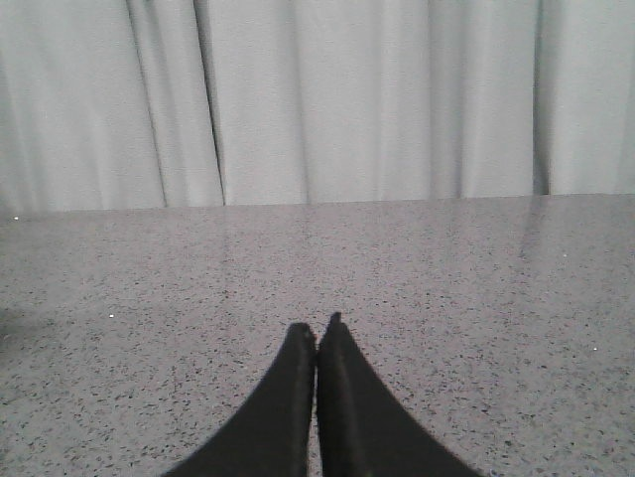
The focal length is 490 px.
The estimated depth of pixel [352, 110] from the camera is 60.8 centimeters.
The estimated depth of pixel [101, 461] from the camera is 23.2 centimeters.
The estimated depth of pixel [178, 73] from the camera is 56.3 centimeters.
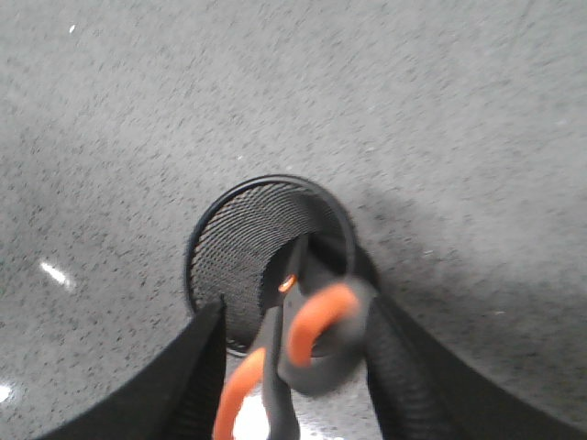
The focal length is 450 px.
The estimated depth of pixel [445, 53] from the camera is 32.5 centimeters.
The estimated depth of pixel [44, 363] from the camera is 34.6 centimeters.
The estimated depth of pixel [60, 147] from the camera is 41.5 centimeters.
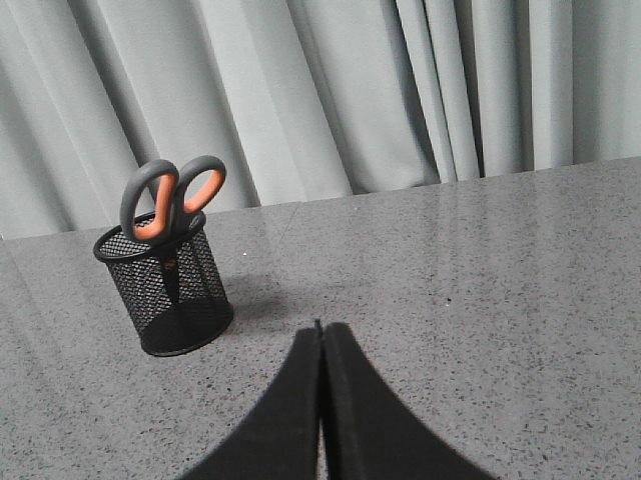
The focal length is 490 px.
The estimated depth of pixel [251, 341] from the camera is 39.6 centimeters.
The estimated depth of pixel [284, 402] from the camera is 8.0 centimeters.
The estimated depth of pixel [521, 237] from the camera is 45.5 centimeters.
